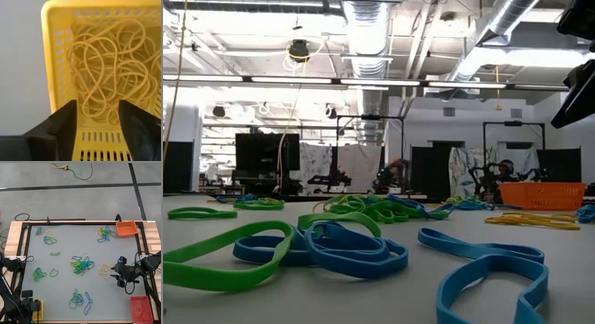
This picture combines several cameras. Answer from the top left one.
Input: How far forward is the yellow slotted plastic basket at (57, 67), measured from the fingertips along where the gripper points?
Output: 10 mm
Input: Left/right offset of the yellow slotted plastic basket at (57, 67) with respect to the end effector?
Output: left 31 mm
